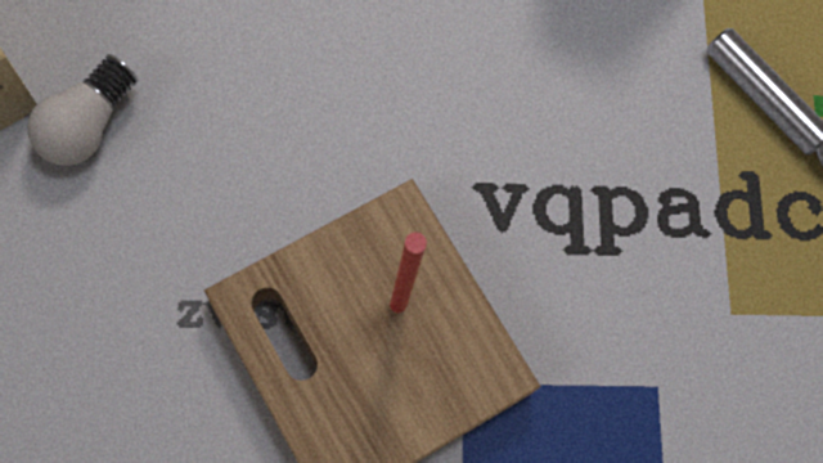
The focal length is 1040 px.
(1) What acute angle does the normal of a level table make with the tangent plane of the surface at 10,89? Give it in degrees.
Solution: around 0 deg
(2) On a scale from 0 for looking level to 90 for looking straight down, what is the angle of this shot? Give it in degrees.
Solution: around 73 deg
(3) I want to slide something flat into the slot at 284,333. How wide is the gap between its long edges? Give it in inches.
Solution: around 0.3 in
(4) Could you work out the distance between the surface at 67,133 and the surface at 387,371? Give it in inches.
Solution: around 4.4 in
